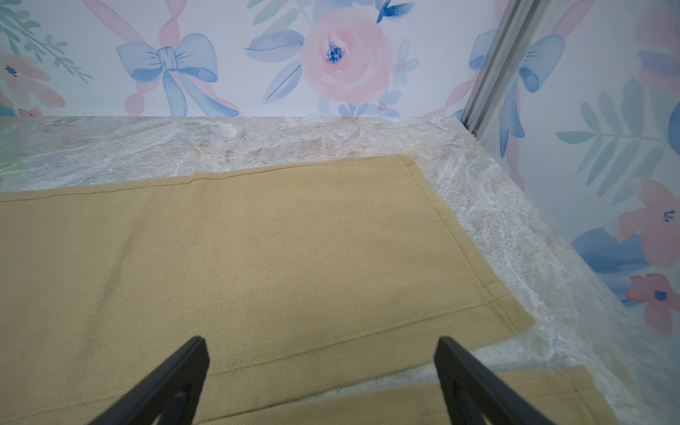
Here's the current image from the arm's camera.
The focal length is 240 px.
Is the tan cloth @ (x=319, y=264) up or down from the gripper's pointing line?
down
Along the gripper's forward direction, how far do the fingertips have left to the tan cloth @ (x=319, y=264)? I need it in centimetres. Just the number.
10.4
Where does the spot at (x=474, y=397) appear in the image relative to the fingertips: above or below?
below
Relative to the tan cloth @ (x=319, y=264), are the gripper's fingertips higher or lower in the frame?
lower
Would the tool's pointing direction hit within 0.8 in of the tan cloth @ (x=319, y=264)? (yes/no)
no
